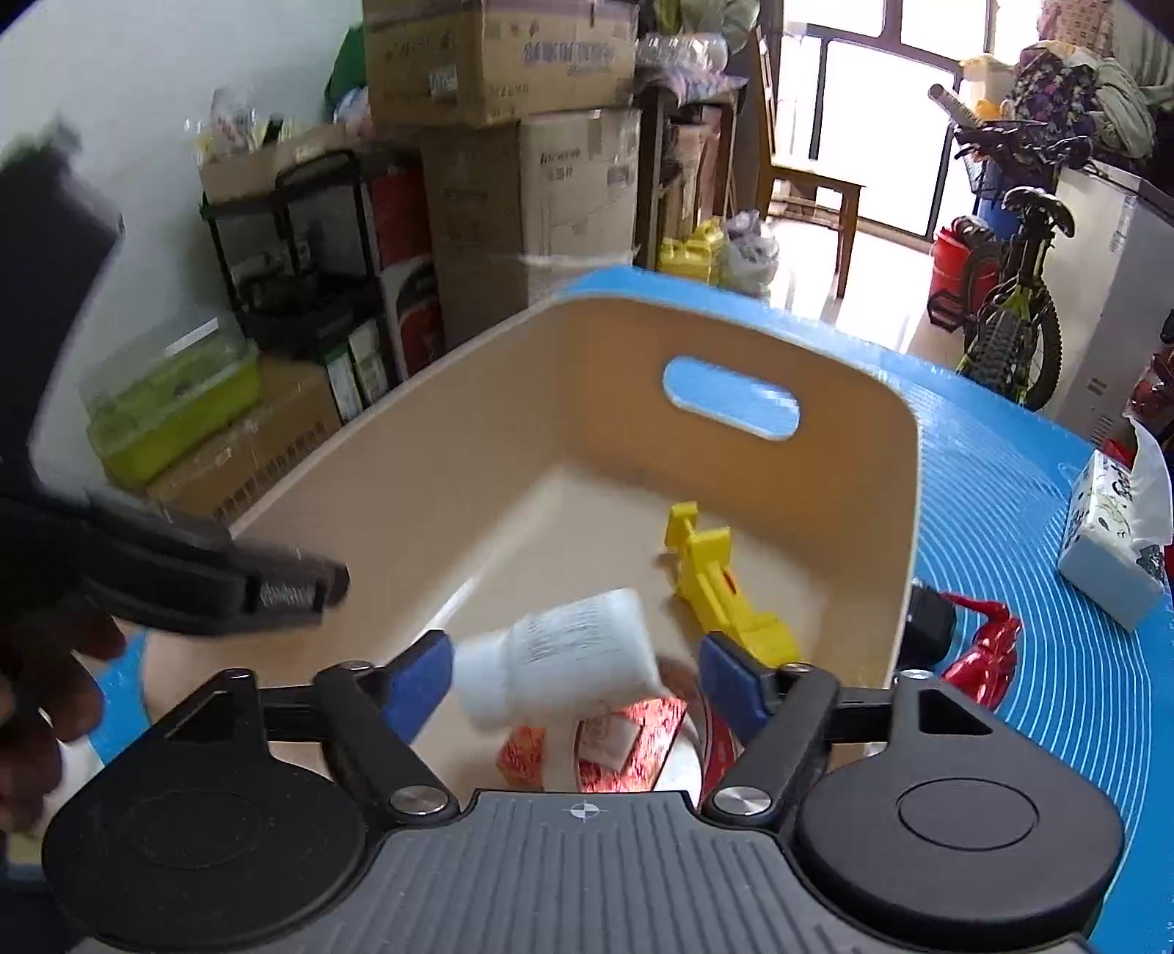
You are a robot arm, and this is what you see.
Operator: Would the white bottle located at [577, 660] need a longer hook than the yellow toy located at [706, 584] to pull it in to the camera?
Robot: no
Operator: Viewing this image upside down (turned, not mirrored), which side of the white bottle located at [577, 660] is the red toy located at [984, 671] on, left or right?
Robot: left
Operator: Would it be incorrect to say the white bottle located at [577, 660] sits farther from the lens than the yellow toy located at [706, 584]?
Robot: yes
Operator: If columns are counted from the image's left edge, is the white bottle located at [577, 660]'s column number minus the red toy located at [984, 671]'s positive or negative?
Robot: negative
